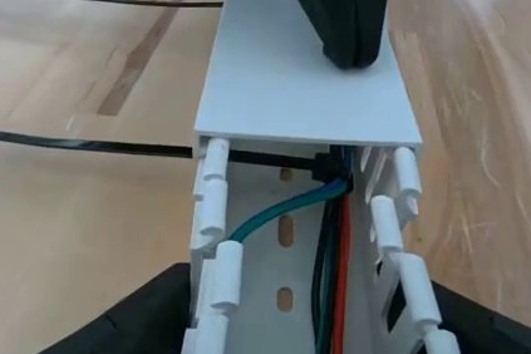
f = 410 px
Your fingertips get to the zipties located at (x=34, y=138) if you move the hand 95 mm to the left, 27 mm up and 61 mm forward.
Laterally, the white slotted duct located at (x=222, y=275) lies away from the gripper tips by 15 mm to the left.
The gripper-frame vertical offset from the gripper line to the white slotted duct located at (x=222, y=275) comes out to 18 mm up.
